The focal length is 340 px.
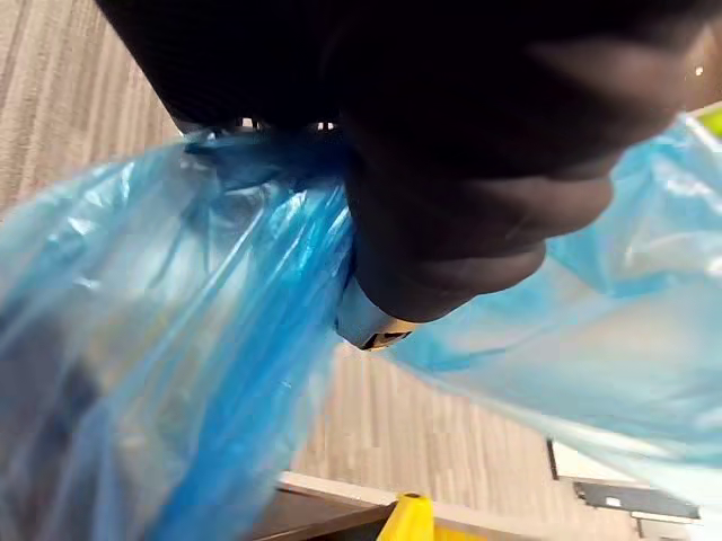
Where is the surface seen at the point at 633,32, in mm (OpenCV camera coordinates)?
(28, -27, 36)

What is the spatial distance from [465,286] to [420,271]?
11 mm

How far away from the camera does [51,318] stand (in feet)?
0.461

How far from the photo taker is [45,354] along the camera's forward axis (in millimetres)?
145

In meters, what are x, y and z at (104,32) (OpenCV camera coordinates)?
(-0.495, -0.467, 0.634)

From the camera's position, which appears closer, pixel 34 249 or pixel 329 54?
pixel 329 54

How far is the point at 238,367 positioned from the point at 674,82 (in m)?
0.130

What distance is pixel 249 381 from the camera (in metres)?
0.126

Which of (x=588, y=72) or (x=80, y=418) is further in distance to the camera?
(x=80, y=418)

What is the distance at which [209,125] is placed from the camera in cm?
8.3

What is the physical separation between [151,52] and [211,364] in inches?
3.83

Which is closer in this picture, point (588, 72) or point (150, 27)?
point (588, 72)

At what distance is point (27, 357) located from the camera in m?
0.146

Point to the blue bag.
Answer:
[125, 339]

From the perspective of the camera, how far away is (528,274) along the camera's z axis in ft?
0.254

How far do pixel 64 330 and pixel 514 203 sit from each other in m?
0.175

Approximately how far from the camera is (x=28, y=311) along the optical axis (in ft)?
0.459

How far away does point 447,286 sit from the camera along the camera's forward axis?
78 millimetres
